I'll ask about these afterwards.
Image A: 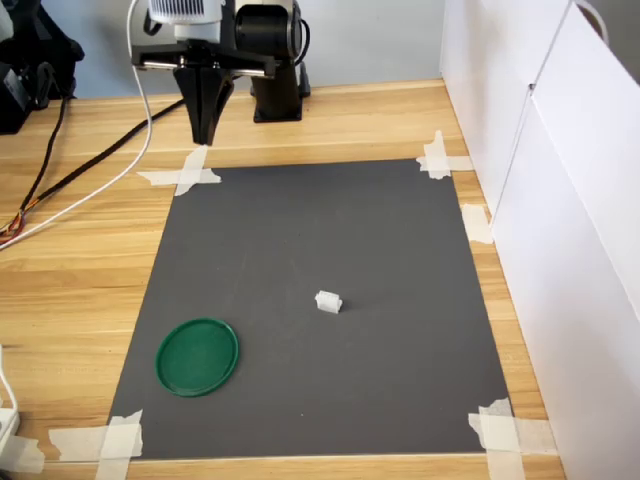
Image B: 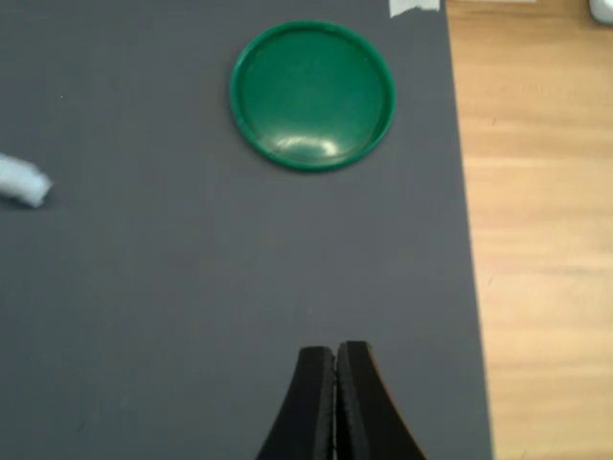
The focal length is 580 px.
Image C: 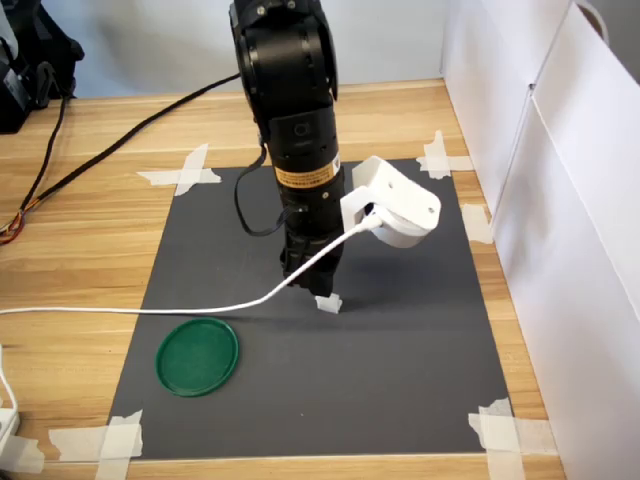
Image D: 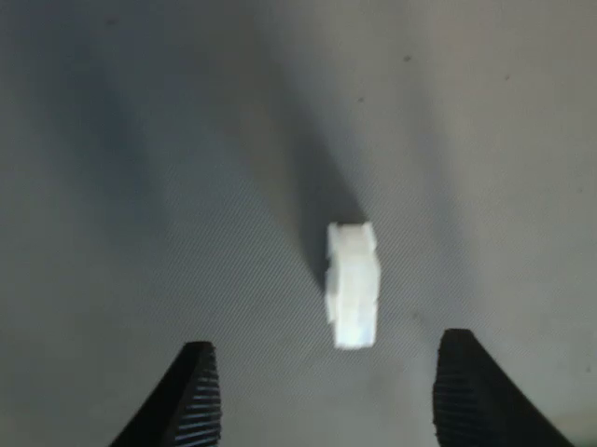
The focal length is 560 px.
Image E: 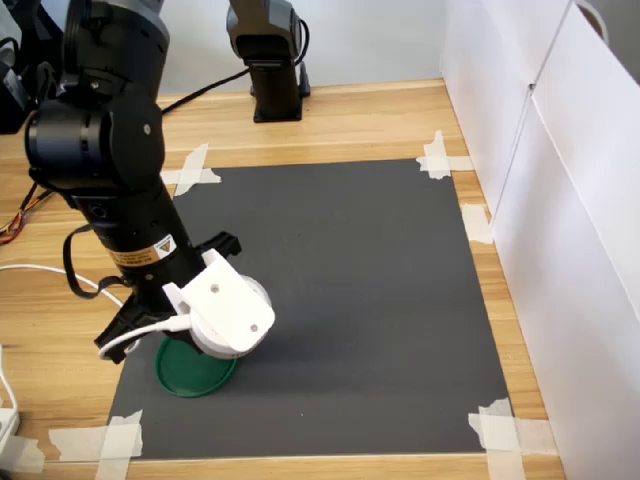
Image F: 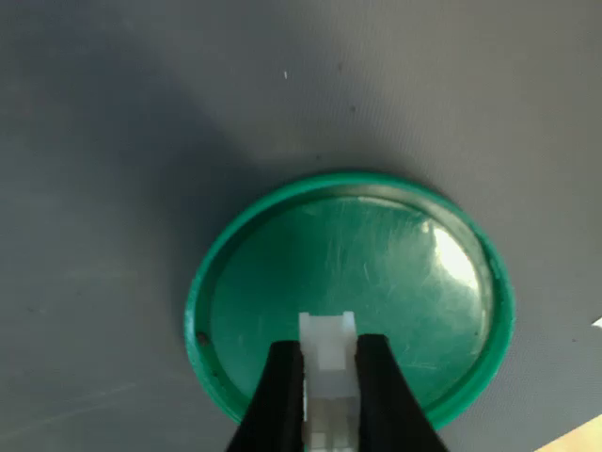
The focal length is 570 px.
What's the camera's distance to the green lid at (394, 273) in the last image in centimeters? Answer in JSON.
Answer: {"value_cm": 15.3}
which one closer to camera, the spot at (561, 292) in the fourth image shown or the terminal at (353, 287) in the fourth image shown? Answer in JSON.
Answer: {"value": "terminal at (353, 287) in the fourth image shown"}
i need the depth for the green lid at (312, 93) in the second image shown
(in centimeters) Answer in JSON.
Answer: {"value_cm": 31.9}
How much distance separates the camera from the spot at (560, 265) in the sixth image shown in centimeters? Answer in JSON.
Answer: {"value_cm": 15.7}
